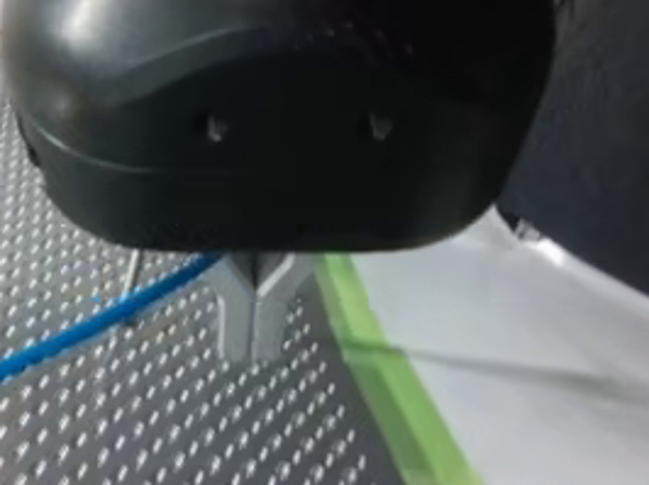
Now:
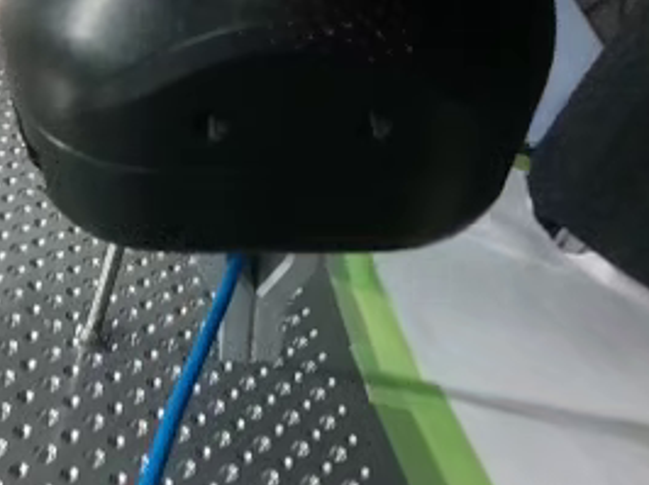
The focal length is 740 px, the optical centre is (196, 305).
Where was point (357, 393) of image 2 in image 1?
[334, 355]
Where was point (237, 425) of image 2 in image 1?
[240, 380]
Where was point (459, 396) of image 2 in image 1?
[419, 355]
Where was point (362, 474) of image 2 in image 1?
[339, 413]
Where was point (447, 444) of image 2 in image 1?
[408, 391]
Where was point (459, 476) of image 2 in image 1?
[417, 414]
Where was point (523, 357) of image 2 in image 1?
[476, 325]
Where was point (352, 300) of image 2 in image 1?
[330, 285]
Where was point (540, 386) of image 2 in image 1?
[489, 347]
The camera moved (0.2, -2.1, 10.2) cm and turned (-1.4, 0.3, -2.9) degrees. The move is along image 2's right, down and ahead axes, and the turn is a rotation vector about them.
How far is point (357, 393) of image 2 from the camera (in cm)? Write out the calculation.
Same point in image 1: (334, 355)
Lens distortion: small
Without the rotation = (334, 355) rotated by (1.4, -0.3, 2.9) degrees = (328, 344)
Parallax in y = 344 - 393 = -49 px
Pixels from centre = 344 - 305 = 39 px
Depth = (focal length * move down - pixels from centre * move ahead) / parallax = (740 * (-2.1) - 39 * 10.2) / (-49) = (-1554 - 397.8) / (-49) = -1951.8 / (-49) = 39.8 cm
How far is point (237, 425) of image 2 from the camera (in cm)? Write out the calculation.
Same point in image 1: (240, 380)
Lens distortion: small
Without the rotation = (240, 380) rotated by (1.4, -0.3, 2.9) degrees = (233, 364)
Parallax in y = 364 - 425 = -61 px
Pixels from centre = 364 - 305 = 59 px
Depth = (focal length * move down - pixels from centre * move ahead) / parallax = (740 * (-2.1) - 59 * 10.2) / (-61) = (-1554 - 601.8) / (-61) = -2155.8 / (-61) = 35.3 cm
